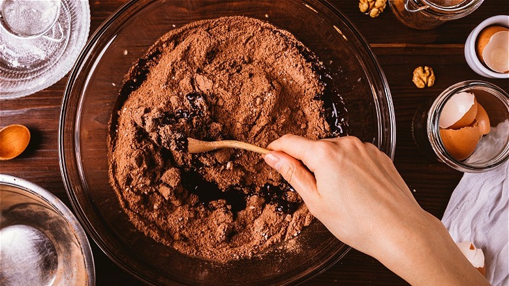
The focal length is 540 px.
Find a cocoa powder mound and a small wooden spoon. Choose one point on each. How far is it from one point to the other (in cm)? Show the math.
Cocoa powder mound: pixel (212, 109), depth ≈ 51.2 cm
Small wooden spoon: pixel (221, 145), depth ≈ 50.1 cm
Gap in the image plane ≈ 3.6 cm
Depth gap = 51.2 - 50.1 = 1.1 cm
Distance = √(gap in the image plane² + depth gap²) = √(3.6² + 1.1²) = 3.8 cm
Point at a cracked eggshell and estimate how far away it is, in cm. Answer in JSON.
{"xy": [461, 140], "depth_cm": 53.6}
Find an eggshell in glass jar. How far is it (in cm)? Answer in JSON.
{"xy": [459, 111], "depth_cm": 53.7}
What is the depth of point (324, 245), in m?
0.540
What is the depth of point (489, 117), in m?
0.555
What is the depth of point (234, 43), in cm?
53.5
